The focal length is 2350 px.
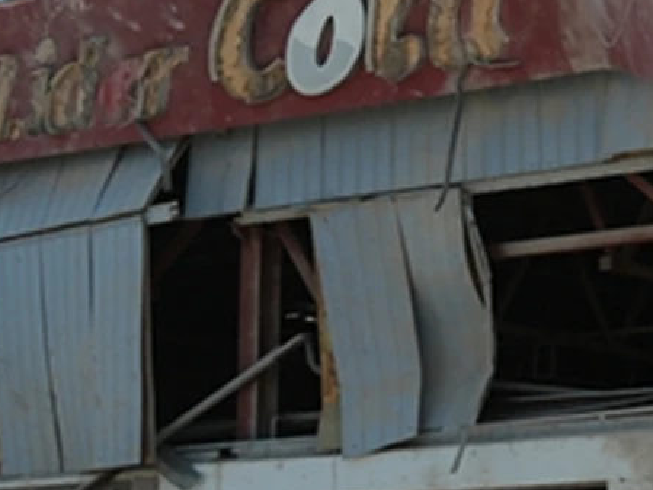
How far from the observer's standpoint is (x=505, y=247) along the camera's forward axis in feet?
75.0

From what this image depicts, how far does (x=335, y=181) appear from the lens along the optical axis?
23865 millimetres

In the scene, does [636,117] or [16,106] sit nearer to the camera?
[636,117]

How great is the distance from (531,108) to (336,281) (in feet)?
9.09

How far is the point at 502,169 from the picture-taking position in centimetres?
2263

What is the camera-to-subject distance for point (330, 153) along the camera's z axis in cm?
2397

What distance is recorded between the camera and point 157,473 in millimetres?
24555

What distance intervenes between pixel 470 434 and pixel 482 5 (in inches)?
162

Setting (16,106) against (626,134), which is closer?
(626,134)

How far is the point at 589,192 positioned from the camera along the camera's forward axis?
74.6 feet

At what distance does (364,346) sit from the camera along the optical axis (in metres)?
23.4

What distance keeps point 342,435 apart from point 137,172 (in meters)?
4.02

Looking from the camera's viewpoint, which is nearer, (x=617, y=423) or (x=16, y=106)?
(x=617, y=423)

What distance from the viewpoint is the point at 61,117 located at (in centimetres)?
2586

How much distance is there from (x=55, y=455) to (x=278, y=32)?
527cm

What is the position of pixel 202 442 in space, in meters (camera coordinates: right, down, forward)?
(-1.40, 2.25, 26.63)

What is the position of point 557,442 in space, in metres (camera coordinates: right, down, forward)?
(2.15, 1.84, 21.71)

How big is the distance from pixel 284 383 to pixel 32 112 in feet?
18.7

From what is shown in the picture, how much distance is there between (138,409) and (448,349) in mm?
3682

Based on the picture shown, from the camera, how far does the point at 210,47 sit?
24611mm

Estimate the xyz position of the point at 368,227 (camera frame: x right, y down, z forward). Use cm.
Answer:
(42, -17, 2355)
